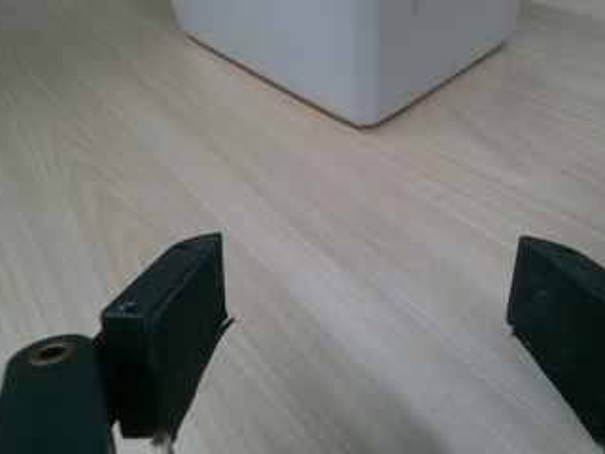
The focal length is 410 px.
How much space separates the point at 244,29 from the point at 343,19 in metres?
0.097

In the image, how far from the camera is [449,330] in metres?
0.151

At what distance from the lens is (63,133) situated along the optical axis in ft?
0.889

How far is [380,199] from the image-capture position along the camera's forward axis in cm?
20.0

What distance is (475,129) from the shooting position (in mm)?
228

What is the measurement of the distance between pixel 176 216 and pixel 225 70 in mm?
145

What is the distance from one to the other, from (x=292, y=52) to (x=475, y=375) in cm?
19.4

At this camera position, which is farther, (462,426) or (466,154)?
(466,154)

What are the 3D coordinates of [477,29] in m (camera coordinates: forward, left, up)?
(0.246, -0.108, 0.122)

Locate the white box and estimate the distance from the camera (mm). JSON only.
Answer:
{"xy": [352, 48], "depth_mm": 198}

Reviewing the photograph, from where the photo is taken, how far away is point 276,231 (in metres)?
0.194

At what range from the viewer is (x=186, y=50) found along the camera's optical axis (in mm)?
333

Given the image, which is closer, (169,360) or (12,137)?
(169,360)

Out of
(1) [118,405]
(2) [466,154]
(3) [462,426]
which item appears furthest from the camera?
(2) [466,154]

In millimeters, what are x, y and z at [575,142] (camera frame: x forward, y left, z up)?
(212, -147, 45)

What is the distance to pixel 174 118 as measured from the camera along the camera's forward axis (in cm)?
26.8

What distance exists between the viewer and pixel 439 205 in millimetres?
194
